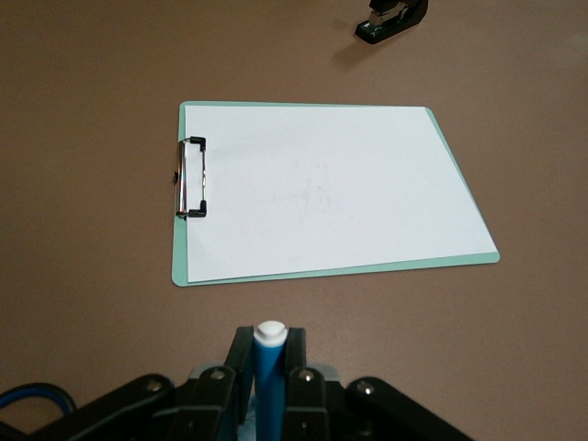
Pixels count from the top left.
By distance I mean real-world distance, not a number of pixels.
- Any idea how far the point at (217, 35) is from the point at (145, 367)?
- Straight line: 42 centimetres.
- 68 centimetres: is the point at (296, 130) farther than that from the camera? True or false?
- False
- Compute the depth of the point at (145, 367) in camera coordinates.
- It's 25 centimetres away.
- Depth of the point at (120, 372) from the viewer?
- 25 centimetres or so.
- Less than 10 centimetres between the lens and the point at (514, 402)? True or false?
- False
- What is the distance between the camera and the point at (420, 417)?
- 10 centimetres from the camera.
